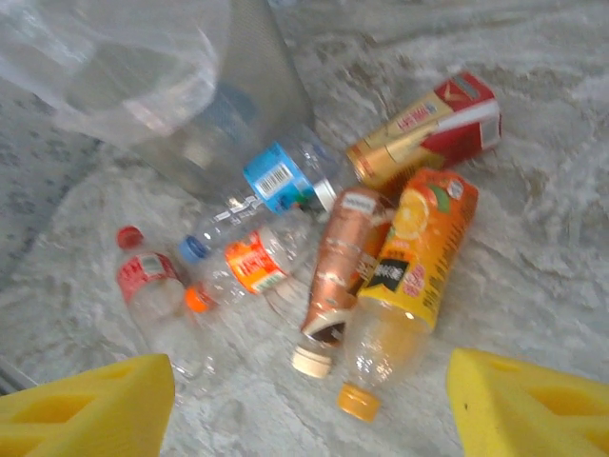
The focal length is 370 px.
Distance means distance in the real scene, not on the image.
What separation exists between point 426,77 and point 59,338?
0.58m

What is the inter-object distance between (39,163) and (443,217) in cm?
71.5

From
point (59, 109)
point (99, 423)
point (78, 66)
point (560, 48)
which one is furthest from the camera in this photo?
point (560, 48)

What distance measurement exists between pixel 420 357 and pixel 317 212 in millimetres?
184

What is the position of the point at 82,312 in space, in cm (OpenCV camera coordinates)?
(-30.1, 11.3, 49.6)

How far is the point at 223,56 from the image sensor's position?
316mm

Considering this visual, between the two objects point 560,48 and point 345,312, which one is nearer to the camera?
point 345,312

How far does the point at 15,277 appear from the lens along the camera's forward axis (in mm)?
604

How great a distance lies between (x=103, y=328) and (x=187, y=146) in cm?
26.3

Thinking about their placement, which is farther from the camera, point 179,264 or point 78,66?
point 179,264

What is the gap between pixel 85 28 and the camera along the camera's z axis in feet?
0.80

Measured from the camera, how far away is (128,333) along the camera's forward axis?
445 millimetres

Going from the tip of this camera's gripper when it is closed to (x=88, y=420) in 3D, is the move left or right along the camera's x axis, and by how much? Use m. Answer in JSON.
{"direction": "left", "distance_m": 0.037}

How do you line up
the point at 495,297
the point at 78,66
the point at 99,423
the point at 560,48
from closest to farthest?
the point at 99,423, the point at 78,66, the point at 495,297, the point at 560,48

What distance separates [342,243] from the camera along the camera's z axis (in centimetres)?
31.7

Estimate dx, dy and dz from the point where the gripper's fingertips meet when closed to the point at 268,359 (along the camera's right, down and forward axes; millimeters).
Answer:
(-36, 89, 261)

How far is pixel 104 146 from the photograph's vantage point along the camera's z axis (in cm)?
69.4

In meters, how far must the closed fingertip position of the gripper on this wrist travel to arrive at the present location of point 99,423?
0.05

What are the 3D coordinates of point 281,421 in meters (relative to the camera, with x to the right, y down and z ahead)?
(-0.021, 0.168, 0.322)

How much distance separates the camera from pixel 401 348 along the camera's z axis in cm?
27.3

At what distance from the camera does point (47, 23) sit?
0.23 metres

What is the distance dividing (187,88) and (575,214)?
33.8 cm

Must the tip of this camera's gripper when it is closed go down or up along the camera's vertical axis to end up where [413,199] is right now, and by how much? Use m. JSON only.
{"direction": "up", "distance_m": 0.060}

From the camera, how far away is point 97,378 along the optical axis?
7.6 cm

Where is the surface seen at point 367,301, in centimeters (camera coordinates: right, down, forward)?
(4.7, 5.5, 28.3)

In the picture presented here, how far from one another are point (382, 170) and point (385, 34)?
0.924ft

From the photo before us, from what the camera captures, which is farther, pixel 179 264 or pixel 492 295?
pixel 179 264
